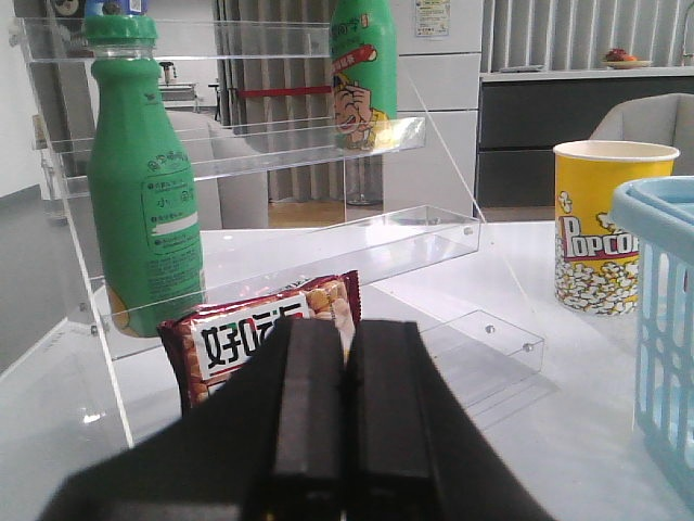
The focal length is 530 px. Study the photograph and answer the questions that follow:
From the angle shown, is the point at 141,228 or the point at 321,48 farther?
the point at 321,48

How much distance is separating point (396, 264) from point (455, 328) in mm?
150

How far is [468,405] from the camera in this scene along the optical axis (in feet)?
1.464

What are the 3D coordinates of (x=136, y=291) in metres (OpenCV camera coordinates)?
(-0.139, 0.036, 0.350)

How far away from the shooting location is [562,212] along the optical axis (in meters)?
0.585

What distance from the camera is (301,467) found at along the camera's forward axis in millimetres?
71

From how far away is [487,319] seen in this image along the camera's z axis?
1.926ft

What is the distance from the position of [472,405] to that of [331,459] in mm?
403

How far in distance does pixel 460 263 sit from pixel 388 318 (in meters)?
0.205

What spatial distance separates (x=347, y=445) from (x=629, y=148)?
2.071 ft

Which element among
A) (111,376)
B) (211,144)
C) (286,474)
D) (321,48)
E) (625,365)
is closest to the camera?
(286,474)

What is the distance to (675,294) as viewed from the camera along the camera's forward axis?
1.059ft

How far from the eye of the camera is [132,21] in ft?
1.033

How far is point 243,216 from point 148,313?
1.435 meters

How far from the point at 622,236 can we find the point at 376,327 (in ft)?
1.723

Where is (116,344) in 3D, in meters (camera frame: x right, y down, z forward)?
(-0.151, 0.070, 0.349)

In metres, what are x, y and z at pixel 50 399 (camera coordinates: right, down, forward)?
(-0.262, 0.144, 0.473)

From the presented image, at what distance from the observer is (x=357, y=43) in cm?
48.9

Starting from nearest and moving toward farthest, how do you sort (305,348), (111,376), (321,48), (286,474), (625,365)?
1. (286,474)
2. (305,348)
3. (111,376)
4. (625,365)
5. (321,48)

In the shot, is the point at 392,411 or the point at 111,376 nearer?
the point at 392,411

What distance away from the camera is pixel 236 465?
6.6cm

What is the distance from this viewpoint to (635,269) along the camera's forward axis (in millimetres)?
569

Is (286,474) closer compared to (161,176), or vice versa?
(286,474)
